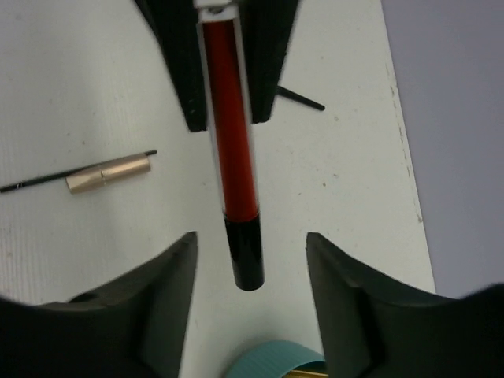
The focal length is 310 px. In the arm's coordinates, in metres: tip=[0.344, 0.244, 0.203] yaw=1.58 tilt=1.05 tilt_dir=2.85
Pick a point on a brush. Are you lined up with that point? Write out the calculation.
Brush: at (300, 99)
Where the gripper would land if lowered vertically: (162, 237)
Error right in the picture ≈ 0.184 m
Error up in the picture ≈ 0.192 m
Picture right, in the arm's axes = (cos(yaw), sin(yaw)) = (cos(1.58), sin(1.58)) = (-0.009, 1.000)
Picture up, in the arm's axes = (-sin(yaw), cos(yaw)) = (-1.000, -0.009)
Move = error right · picture right + error up · picture up = 0.184 · (-0.009, 1.000) + 0.192 · (-1.000, -0.009) = (-0.194, 0.182) m
New position = tip + move = (0.344, 0.244) + (-0.194, 0.182) = (0.150, 0.426) m
Length of the move = √((-0.194)² + 0.182²) = 0.266 m
Lined up (within 0.02 m)? 0.266 ≥ 0.02, so no
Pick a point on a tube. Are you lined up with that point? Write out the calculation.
Tube: at (110, 173)
Where the gripper would land if lowered vertically: (162, 237)
Error right in the picture ≈ -0.056 m
Error up in the picture ≈ 0.064 m
Picture right, in the arm's axes = (cos(yaw), sin(yaw)) = (cos(1.58), sin(1.58)) = (-0.009, 1.000)
Picture up, in the arm's axes = (-sin(yaw), cos(yaw)) = (-1.000, -0.009)
Move = error right · picture right + error up · picture up = -0.056 · (-0.009, 1.000) + 0.064 · (-1.000, -0.009) = (-0.063, -0.057) m
New position = tip + move = (0.344, 0.244) + (-0.063, -0.057) = (0.281, 0.187) m
Length of the move = √((-0.063)² + (-0.057)²) = 0.085 m
Lined up (within 0.02 m)? 0.085 ≥ 0.02, so no
